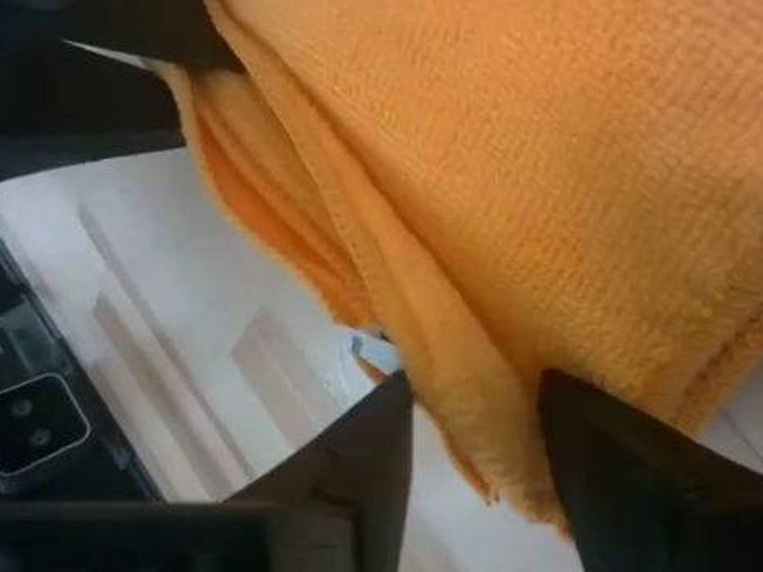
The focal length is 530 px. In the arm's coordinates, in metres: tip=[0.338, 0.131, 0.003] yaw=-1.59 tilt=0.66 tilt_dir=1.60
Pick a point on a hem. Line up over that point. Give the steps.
Hem: at (467, 417)
Spot straight below the gripper: (478, 388)
Offset right in the picture ≈ 0.002 m
Offset up in the picture ≈ -0.001 m
Picture right, in the arm's axes = (cos(yaw), sin(yaw)) = (cos(-1.59), sin(-1.59)) = (-0.019, -1.000)
Picture up, in the arm's axes = (-sin(yaw), cos(yaw)) = (1.000, -0.019)
Move = offset right · picture right + offset up · picture up = 0.002 · (-0.019, -1.000) + (-0.001) · (1.000, -0.019) = (-0.001, -0.002) m
Target = tip + move = (0.338, 0.131) + (-0.001, -0.002) = (0.337, 0.129) m
Distance to move = √((-0.001)² + (-0.002)²) = 0.002 m
Already lined up (within 0.02 m)? 0.002 < 0.02, so yes
